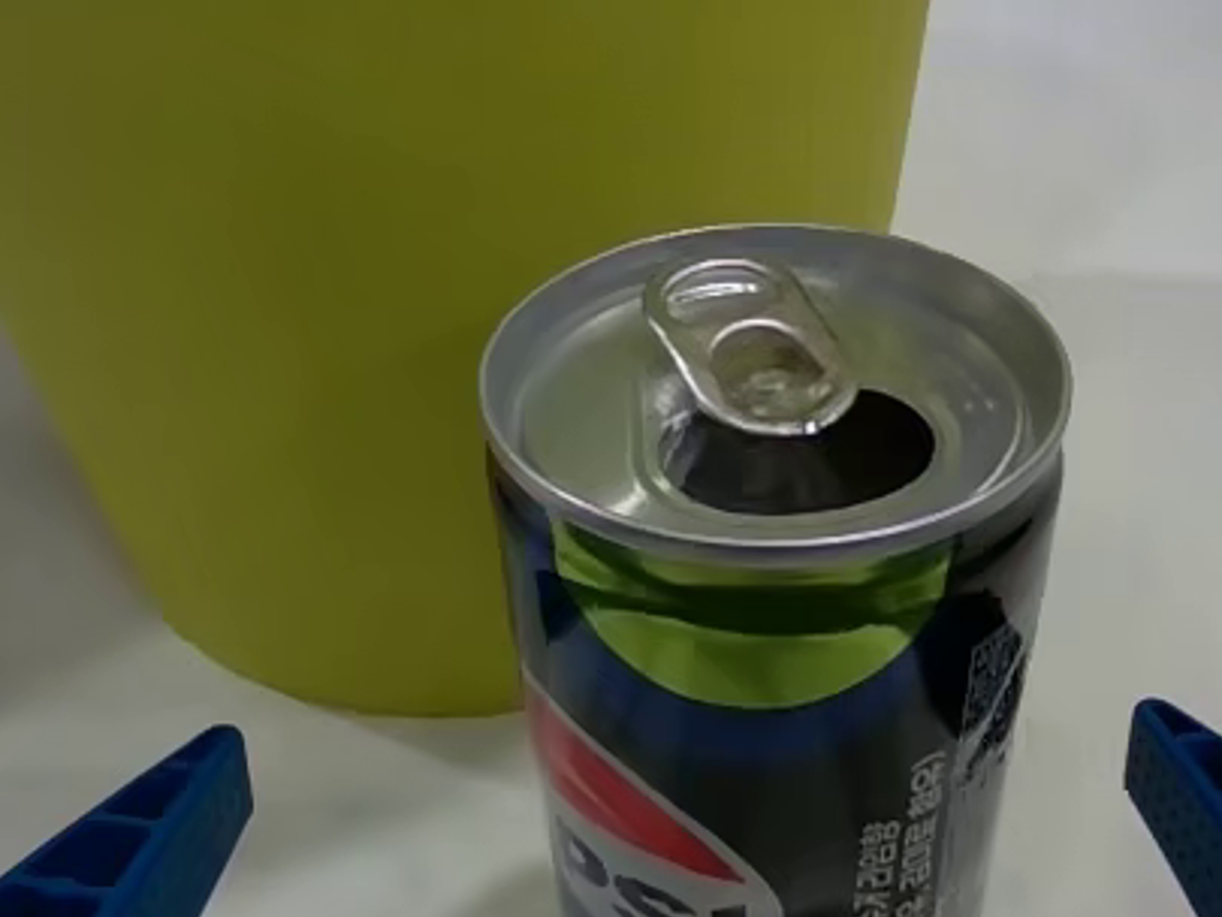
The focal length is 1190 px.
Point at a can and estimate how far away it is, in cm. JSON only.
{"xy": [776, 580], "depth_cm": 8.8}
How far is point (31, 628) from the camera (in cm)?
22.9
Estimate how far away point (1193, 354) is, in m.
0.289
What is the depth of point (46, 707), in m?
0.212
